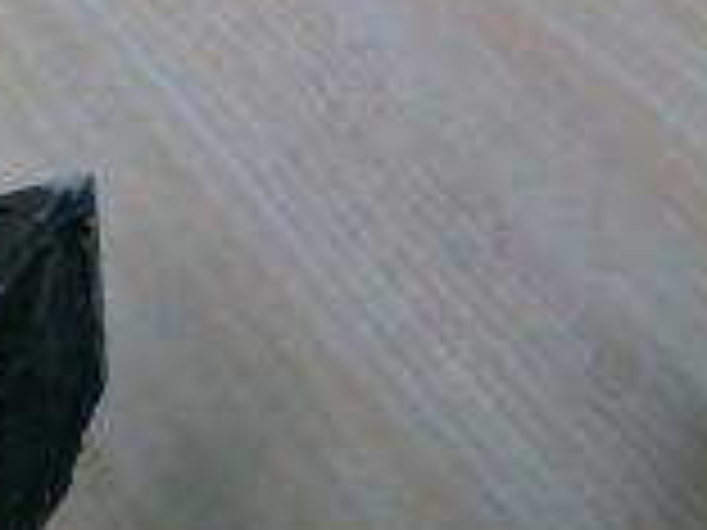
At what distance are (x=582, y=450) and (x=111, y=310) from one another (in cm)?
5.8

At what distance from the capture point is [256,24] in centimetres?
14.1

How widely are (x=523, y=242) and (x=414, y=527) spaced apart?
0.126ft

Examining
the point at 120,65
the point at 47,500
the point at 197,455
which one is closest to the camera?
the point at 47,500

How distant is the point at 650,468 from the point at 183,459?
0.054 meters

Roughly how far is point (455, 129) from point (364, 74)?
15 millimetres

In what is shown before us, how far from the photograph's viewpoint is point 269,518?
0.369 ft

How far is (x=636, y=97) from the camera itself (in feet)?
0.453

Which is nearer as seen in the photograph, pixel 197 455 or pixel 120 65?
pixel 197 455

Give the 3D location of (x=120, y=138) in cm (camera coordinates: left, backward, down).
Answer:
(3.1, -13.2, -1.7)

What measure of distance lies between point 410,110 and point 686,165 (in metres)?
0.039

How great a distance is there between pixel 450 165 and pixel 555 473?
0.138 feet

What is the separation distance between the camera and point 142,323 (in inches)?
4.78

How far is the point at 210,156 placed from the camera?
132mm

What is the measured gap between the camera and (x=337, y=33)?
5.54 inches

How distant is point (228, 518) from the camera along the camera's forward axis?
0.112m

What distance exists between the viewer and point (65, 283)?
85mm

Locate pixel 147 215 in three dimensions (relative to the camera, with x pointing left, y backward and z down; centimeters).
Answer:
(2.6, -12.8, -0.7)

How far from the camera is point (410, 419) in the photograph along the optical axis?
0.118m

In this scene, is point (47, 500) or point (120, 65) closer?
point (47, 500)

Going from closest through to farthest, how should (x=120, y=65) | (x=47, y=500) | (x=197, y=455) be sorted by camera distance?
(x=47, y=500), (x=197, y=455), (x=120, y=65)

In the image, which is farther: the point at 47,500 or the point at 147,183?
the point at 147,183

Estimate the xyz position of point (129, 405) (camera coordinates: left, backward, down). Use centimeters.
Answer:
(2.6, -11.7, 1.6)
